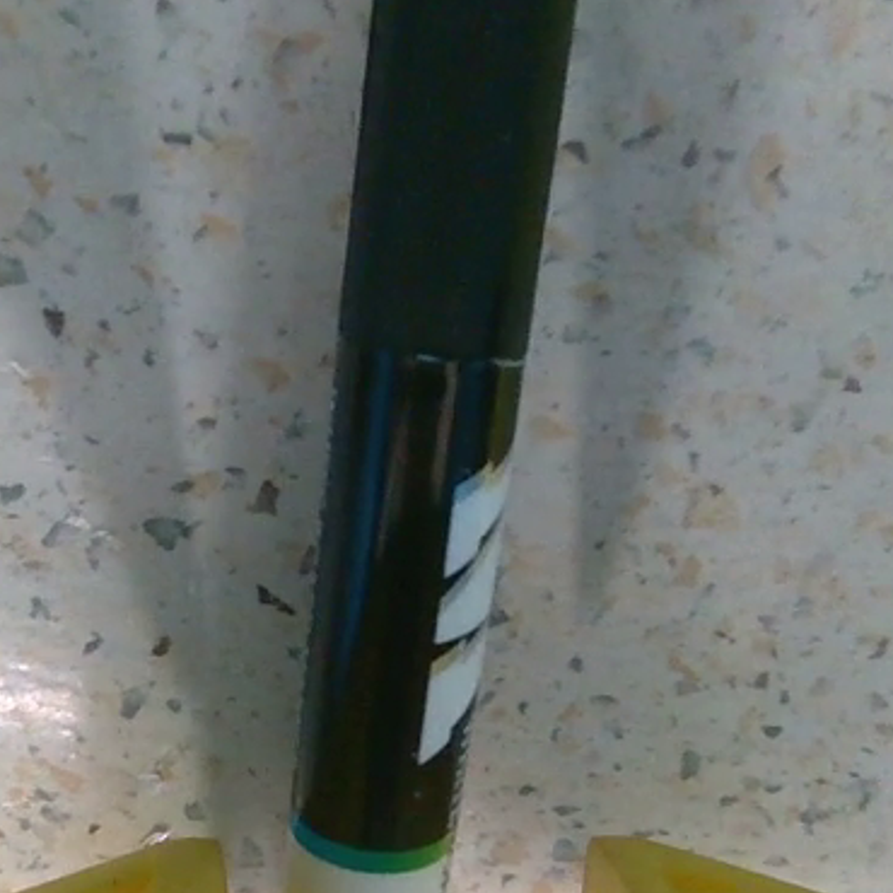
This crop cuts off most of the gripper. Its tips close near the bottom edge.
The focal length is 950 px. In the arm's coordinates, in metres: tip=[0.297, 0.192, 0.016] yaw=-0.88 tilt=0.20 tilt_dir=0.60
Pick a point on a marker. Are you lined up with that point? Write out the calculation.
Marker: pixel (471, 20)
Spot straight below the gripper: (406, 886)
Gap right in the image ≈ 0.005 m
Gap up in the image ≈ 0.075 m
Image right, in the arm's axes = (cos(yaw), sin(yaw)) = (cos(-0.88), sin(-0.88)) = (0.637, -0.771)
Image up, in the arm's axes = (-sin(yaw), cos(yaw)) = (0.771, 0.637)
Move = gap right · image right + gap up · image up = 0.005 · (0.637, -0.771) + 0.075 · (0.771, 0.637) = (0.061, 0.044) m
New position = tip + move = (0.297, 0.192) + (0.061, 0.044) = (0.358, 0.236) m
Distance to move = √(0.061² + 0.044²) = 0.075 m
Lined up (within 0.02 m)? 0.075 ≥ 0.02, so no
